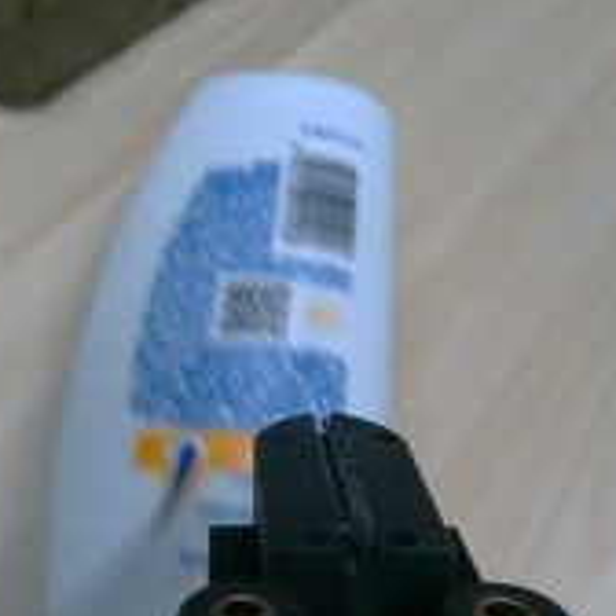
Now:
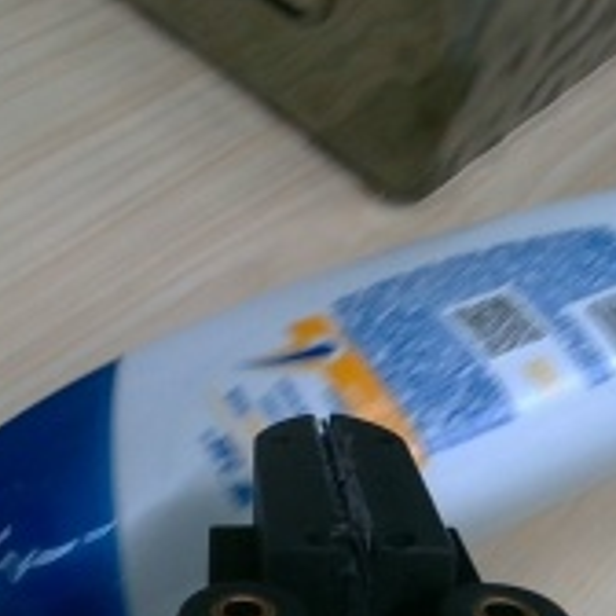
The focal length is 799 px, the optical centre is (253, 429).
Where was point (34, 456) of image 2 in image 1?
moved
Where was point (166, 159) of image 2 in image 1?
out of view
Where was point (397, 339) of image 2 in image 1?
moved
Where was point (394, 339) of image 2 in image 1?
moved
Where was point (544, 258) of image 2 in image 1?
moved
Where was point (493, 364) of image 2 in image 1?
moved
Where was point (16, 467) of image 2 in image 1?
moved
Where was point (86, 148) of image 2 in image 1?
out of view
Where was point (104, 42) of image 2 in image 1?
out of view
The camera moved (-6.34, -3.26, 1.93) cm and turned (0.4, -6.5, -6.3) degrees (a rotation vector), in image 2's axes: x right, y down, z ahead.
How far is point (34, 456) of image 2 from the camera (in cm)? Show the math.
In image 1: it moved, so can't triangulate
Depth ≈ 12.3 cm
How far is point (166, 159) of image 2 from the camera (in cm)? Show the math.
In image 1: out of view, so can't triangulate
Depth ≈ 20.0 cm
